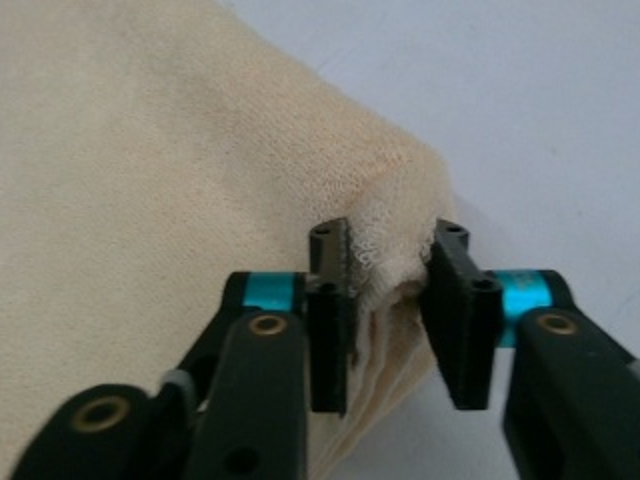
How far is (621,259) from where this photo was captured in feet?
0.407

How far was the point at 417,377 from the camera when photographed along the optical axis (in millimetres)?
103

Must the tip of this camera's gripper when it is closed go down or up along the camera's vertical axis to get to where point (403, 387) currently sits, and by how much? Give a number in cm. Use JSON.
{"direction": "down", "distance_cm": 2.8}

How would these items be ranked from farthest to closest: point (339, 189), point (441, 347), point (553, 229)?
point (553, 229)
point (339, 189)
point (441, 347)

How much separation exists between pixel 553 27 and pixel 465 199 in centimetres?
8.4

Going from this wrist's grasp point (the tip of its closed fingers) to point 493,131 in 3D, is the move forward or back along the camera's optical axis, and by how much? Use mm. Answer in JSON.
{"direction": "forward", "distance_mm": 36}

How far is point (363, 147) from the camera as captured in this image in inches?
4.58

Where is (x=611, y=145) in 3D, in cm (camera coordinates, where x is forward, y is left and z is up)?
(13.9, -9.7, 3.2)

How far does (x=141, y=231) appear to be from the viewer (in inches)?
5.57

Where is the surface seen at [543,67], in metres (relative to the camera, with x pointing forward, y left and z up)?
(0.156, -0.082, 0.064)

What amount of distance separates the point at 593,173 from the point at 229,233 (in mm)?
117

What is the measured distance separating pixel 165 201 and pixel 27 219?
0.061 meters

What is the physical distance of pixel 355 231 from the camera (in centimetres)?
10.0

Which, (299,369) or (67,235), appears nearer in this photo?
(299,369)

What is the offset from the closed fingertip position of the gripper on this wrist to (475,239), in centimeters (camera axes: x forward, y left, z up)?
(2.2, -3.5, 0.9)

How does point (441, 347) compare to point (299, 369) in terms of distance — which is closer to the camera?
point (299, 369)

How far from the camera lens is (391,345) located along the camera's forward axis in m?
0.094

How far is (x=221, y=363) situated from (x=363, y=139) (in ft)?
0.249

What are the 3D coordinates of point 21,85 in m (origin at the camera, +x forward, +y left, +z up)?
(0.191, 0.128, 0.067)

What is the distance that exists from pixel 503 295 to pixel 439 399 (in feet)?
0.173

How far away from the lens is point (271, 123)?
128mm

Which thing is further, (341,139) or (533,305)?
(341,139)

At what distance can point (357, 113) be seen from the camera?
0.127 metres

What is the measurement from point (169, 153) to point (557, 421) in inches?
5.52

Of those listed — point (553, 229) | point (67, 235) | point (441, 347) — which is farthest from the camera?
point (67, 235)

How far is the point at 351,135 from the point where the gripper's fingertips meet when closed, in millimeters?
39

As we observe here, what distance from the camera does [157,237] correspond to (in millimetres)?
138
